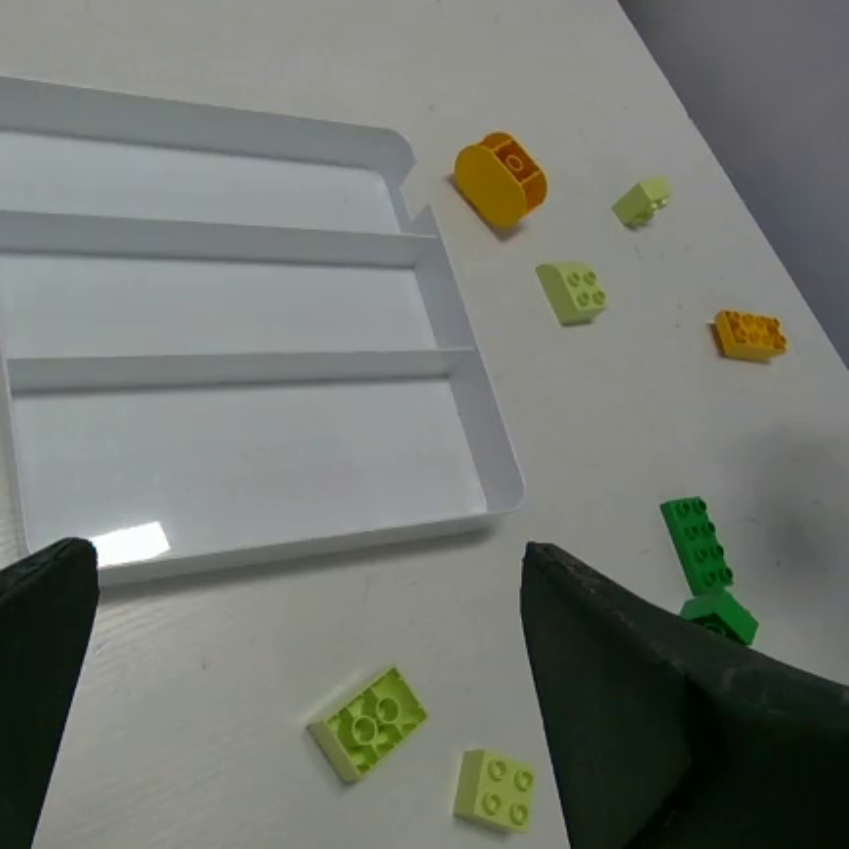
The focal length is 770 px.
The physical length of the lime brick at pixel (x=369, y=722) comes to roughly 0.052 m.
The camera is separated from the lime brick at pixel (x=369, y=722) by 0.360 m.
The breadth of the pale brick at pixel (x=499, y=789) is about 0.038 m.
The lime brick at pixel (x=369, y=722) is roughly 0.031 m across.
The pale brick at pixel (x=499, y=789) has a depth from the camera of 0.377 m.
